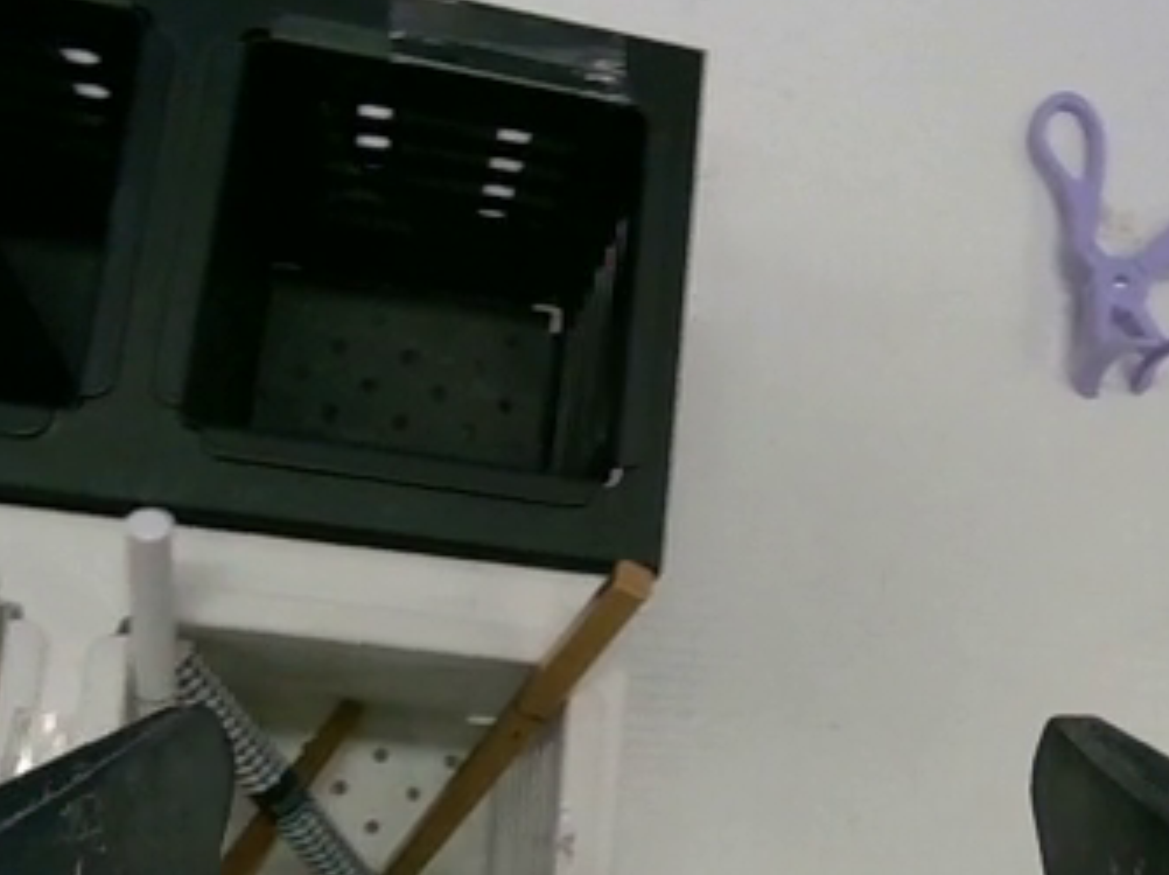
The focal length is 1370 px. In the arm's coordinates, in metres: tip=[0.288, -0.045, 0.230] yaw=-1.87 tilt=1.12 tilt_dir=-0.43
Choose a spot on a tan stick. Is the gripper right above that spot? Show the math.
Tan stick: pixel (614, 603)
Spot straight below the gripper: (496, 796)
Offset right in the image ≈ 0.010 m
Offset up in the image ≈ 0.027 m
Image right, in the arm's axes = (cos(yaw), sin(yaw)) = (cos(-1.87), sin(-1.87)) = (-0.295, -0.956)
Image up, in the arm's axes = (-sin(yaw), cos(yaw)) = (0.956, -0.295)
Move = offset right × image right + offset up × image up = 0.010 × (-0.295, -0.956) + 0.027 × (0.956, -0.295) = (0.023, -0.018) m
Target = tip + move = (0.288, -0.045) + (0.023, -0.018) = (0.311, -0.063) m
Distance to move = √(0.023² + (-0.018)²) = 0.029 m
Lined up (within 0.02 m)? 0.029 ≥ 0.02, so no
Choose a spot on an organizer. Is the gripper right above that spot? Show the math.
Organizer: pixel (341, 236)
Spot straight below the gripper: (496, 796)
Offset right in the image ≈ -0.037 m
Offset up in the image ≈ 0.132 m
Image right, in the arm's axes = (cos(yaw), sin(yaw)) = (cos(-1.87), sin(-1.87)) = (-0.295, -0.956)
Image up, in the arm's axes = (-sin(yaw), cos(yaw)) = (0.956, -0.295)
Move = offset right × image right + offset up × image up = -0.037 × (-0.295, -0.956) + 0.132 × (0.956, -0.295) = (0.137, -0.004) m
Target = tip + move = (0.288, -0.045) + (0.137, -0.004) = (0.425, -0.049) m
Distance to move = √(0.137² + (-0.004)²) = 0.137 m
Lined up (within 0.02 m)? 0.137 ≥ 0.02, so no
